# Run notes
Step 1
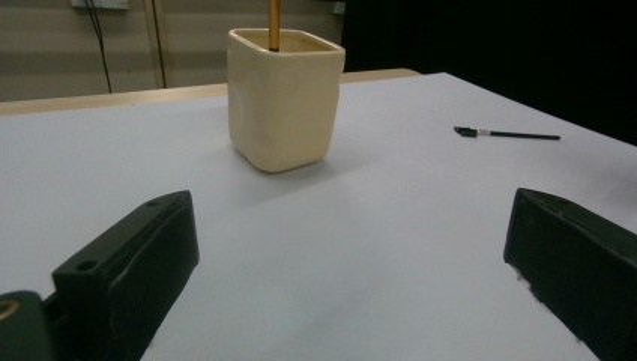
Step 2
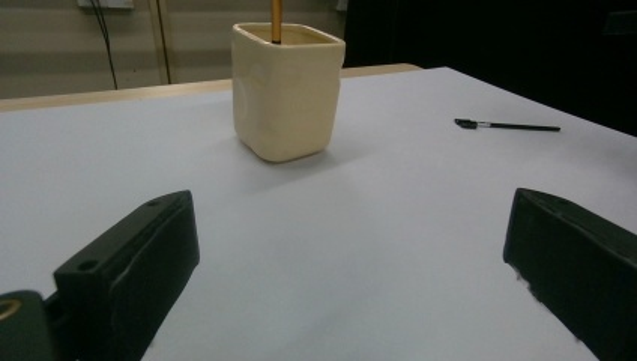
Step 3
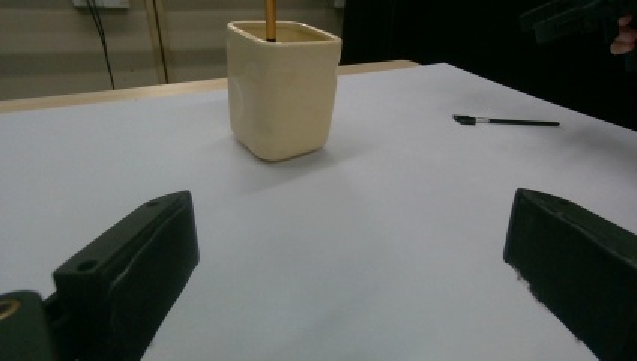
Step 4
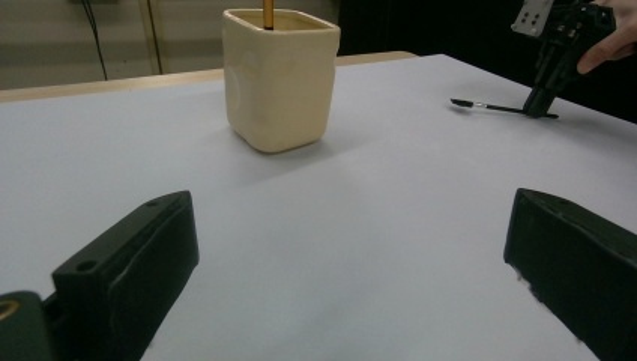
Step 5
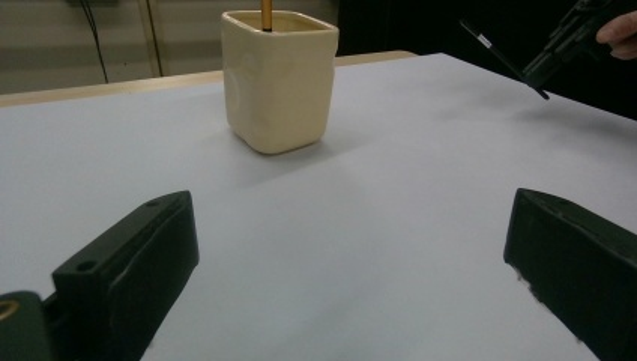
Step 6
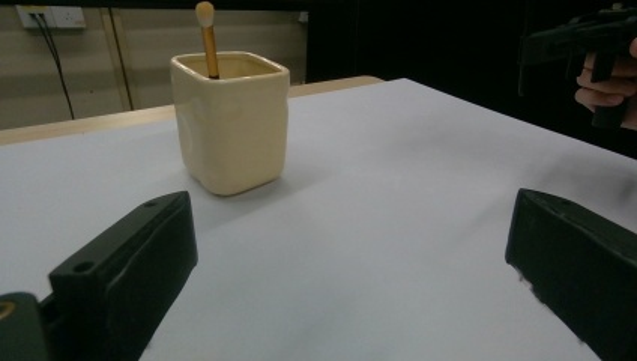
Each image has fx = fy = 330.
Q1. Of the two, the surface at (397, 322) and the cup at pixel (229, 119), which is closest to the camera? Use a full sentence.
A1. The nearer to the camera, of the surface at (397, 322) and the cup at pixel (229, 119), is the surface at (397, 322).

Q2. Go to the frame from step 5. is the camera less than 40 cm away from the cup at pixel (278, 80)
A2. yes

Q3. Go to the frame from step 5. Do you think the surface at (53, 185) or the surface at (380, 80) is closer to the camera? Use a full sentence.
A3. Between the surface at (53, 185) and the surface at (380, 80), the one closer to the camera is the surface at (53, 185).

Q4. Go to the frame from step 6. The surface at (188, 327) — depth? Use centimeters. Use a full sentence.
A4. The camera is separated from the surface at (188, 327) by 19.5 cm.

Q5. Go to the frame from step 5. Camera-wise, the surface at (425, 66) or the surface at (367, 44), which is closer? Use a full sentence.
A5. Of the surface at (425, 66) and the surface at (367, 44), the one in front from the camera's view is the surface at (425, 66).

